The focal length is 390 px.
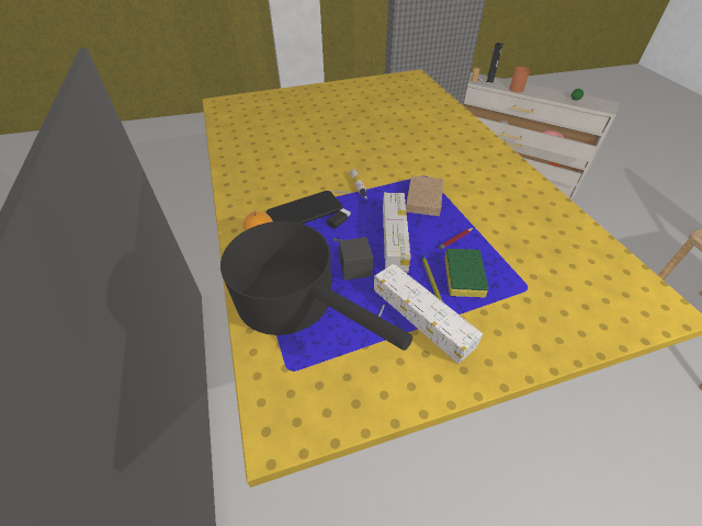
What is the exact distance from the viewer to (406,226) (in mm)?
729

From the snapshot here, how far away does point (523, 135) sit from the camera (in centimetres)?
207.5

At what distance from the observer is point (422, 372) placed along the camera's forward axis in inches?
22.48

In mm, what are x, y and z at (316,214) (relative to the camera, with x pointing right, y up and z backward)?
(-72, 102, -808)

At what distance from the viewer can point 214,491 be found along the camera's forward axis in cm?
126.3

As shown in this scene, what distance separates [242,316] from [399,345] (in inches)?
10.67

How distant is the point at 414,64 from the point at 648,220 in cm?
158.8

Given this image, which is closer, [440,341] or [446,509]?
[440,341]

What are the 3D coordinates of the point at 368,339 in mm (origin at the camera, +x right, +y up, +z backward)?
(27, -120, -610)

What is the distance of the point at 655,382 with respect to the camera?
59.30 inches

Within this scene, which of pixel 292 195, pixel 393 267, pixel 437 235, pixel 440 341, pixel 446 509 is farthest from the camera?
pixel 446 509

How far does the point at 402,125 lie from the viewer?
3.556ft

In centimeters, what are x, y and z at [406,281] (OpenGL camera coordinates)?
(9.2, -3.0, -64.0)

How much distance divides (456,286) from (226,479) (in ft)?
3.621

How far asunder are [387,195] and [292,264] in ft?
0.804

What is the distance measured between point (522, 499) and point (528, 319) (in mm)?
937

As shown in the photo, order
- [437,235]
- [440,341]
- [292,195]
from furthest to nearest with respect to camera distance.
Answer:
[292,195], [437,235], [440,341]

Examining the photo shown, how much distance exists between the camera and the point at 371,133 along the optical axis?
1.056 m

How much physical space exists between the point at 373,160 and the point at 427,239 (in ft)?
0.992

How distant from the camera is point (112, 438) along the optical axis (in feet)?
2.287

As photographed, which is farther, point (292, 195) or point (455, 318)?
point (292, 195)

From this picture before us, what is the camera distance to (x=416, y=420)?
52.3cm

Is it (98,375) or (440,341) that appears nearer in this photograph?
(440,341)
